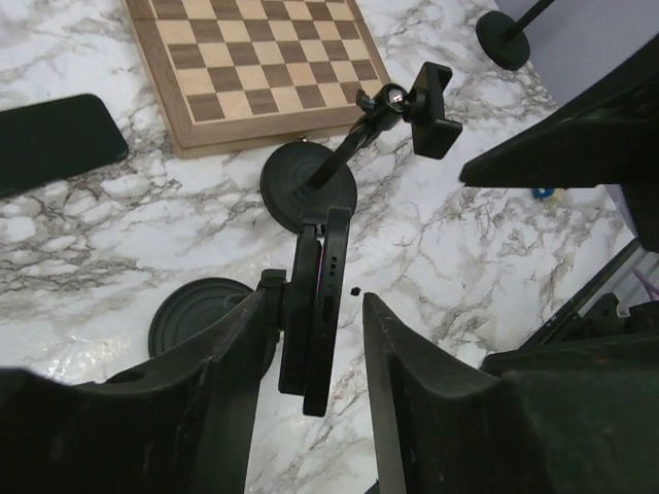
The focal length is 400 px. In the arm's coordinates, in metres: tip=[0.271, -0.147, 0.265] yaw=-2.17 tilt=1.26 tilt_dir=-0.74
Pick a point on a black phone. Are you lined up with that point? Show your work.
Black phone: at (56, 139)
Where the gripper would land if lowered straight down: (315, 302)
Gap right in the image ≈ -0.155 m
Gap up in the image ≈ 0.182 m
Image right, in the arm's axes = (cos(yaw), sin(yaw)) = (cos(-2.17), sin(-2.17)) = (-0.564, -0.826)
Image up, in the arm's axes = (-sin(yaw), cos(yaw)) = (0.826, -0.564)
Move = gap right × image right + gap up × image up = -0.155 × (-0.564, -0.826) + 0.182 × (0.826, -0.564) = (0.238, 0.025) m
Goal = tip + move = (0.271, -0.147) + (0.238, 0.025) = (0.509, -0.122) m
Distance to move = √(0.238² + 0.025²) = 0.239 m
Lined up (within 0.02 m)? 0.239 ≥ 0.02, so no
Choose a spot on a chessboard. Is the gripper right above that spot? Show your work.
Chessboard: at (248, 74)
Where the gripper would land if lowered straight down: (315, 302)
Gap right in the image ≈ 0.004 m
Gap up in the image ≈ 0.297 m
Image right, in the arm's axes = (cos(yaw), sin(yaw)) = (cos(-2.17), sin(-2.17)) = (-0.564, -0.826)
Image up, in the arm's axes = (-sin(yaw), cos(yaw)) = (0.826, -0.564)
Move = gap right × image right + gap up × image up = 0.004 × (-0.564, -0.826) + 0.297 × (0.826, -0.564) = (0.243, -0.171) m
Goal = tip + move = (0.271, -0.147) + (0.243, -0.171) = (0.514, -0.318) m
Distance to move = √(0.243² + (-0.171)²) = 0.297 m
Lined up (within 0.02 m)? 0.297 ≥ 0.02, so no
